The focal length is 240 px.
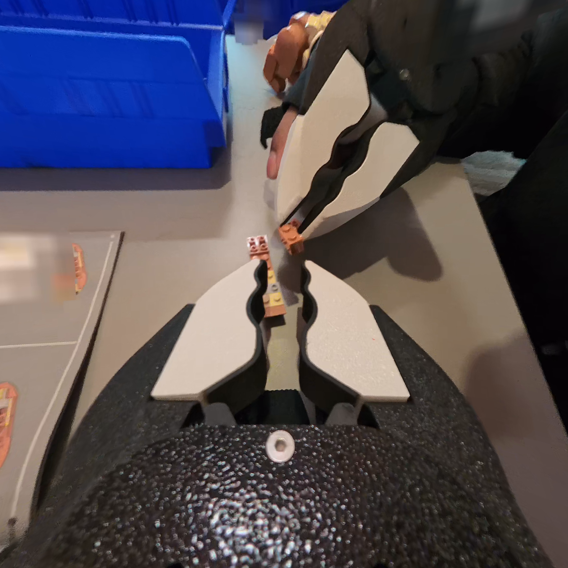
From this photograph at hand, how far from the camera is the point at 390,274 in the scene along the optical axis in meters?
0.203

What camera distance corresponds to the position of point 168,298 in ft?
0.581

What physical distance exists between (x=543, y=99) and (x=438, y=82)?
0.717 feet

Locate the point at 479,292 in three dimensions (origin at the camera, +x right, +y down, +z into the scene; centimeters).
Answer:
(16.5, 0.7, 20.0)

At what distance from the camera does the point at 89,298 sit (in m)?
0.170

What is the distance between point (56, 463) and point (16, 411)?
0.036m

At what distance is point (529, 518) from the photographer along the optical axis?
13.3cm

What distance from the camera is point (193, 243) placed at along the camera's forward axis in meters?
0.202

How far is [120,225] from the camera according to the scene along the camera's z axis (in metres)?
0.205

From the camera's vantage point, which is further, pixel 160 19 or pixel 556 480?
pixel 160 19

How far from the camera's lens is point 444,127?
14.8cm

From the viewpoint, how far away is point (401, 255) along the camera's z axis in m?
0.213

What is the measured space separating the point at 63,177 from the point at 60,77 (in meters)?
0.094

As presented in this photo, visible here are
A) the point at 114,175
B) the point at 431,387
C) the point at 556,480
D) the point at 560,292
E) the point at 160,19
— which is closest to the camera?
the point at 431,387

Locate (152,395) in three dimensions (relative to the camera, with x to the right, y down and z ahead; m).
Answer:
(-0.034, 0.029, 0.062)

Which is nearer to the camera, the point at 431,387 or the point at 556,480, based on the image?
the point at 431,387

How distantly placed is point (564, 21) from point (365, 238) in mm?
274

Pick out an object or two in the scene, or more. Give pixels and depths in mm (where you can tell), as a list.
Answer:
- printed sheet [61, 307]
- grey table [184, 209]: 219 mm
- orange brick [290, 238]: 133 mm
